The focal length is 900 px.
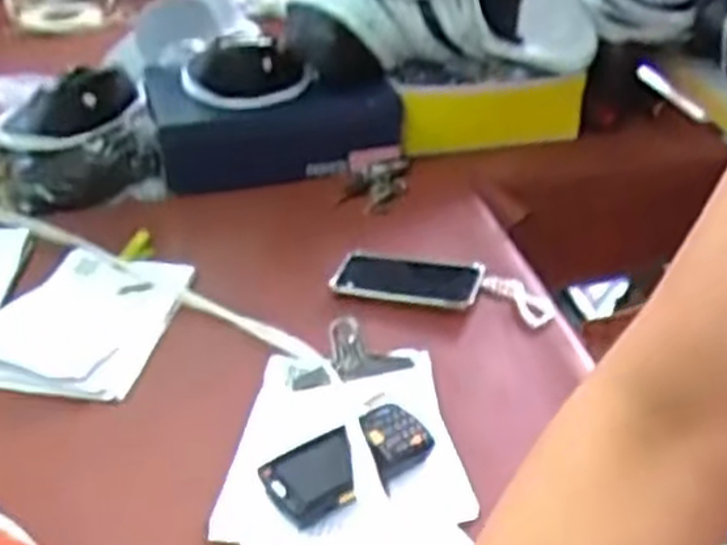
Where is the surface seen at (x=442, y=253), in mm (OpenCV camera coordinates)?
(109, -26, 1242)

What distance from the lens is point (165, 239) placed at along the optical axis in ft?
3.752

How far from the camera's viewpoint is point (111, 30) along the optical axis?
2097 millimetres

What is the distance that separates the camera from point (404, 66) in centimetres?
135.0

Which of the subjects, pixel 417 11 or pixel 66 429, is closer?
pixel 66 429

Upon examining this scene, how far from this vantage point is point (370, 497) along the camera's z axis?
0.733 m

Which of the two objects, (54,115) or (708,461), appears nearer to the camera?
(708,461)

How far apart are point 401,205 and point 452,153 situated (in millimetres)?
212

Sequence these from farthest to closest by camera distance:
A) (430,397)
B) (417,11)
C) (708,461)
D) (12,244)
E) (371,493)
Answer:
(417,11)
(12,244)
(430,397)
(371,493)
(708,461)

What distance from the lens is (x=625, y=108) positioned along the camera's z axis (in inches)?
61.20

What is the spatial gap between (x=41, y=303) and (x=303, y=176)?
1.311 feet

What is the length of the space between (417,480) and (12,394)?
0.416 metres

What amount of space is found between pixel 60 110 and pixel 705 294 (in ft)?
3.131

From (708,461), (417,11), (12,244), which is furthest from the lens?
(417,11)

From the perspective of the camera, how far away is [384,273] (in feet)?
3.298

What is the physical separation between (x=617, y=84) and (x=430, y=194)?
1.816 feet

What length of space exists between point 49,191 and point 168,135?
167mm

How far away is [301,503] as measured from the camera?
720 millimetres

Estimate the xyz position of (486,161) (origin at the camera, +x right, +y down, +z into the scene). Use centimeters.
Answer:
(18.4, -16.5, 133.3)

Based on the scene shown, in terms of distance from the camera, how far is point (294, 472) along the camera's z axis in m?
0.738

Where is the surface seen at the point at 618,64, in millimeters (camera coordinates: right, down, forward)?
(447, -364, 1552)

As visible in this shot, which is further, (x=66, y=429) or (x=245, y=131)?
(x=245, y=131)

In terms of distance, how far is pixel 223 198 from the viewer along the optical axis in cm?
121.4
